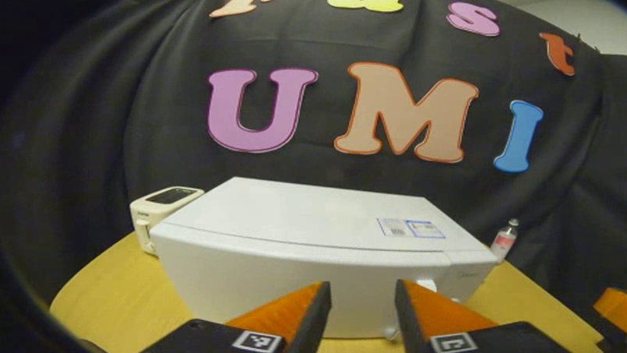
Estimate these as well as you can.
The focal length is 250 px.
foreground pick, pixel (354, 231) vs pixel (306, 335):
pixel (306, 335)
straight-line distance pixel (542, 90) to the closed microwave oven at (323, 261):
32.3 inches
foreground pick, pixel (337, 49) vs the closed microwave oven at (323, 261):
the closed microwave oven at (323, 261)
